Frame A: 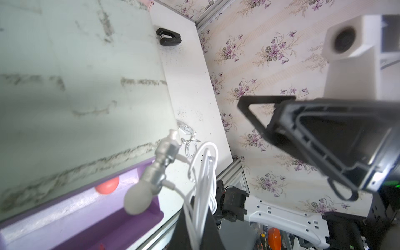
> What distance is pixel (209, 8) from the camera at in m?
0.723 meters
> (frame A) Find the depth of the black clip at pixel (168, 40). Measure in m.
0.523 meters
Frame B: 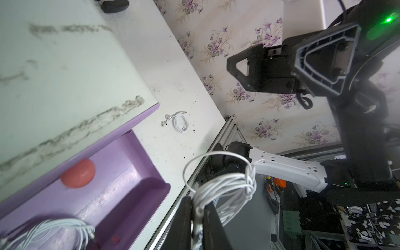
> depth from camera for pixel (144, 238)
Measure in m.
0.302 meters
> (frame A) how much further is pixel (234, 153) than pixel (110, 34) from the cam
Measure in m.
0.653 meters
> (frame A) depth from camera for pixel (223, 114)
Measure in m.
0.810 meters
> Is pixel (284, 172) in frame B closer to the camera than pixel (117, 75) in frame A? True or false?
false
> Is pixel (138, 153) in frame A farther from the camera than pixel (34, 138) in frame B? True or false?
true
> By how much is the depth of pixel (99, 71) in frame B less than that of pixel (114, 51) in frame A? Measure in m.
0.026 meters
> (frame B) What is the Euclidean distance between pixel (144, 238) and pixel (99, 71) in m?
0.330 meters
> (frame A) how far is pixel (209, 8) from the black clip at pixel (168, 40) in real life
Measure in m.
0.371 meters
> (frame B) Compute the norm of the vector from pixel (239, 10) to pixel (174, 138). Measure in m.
0.536 meters
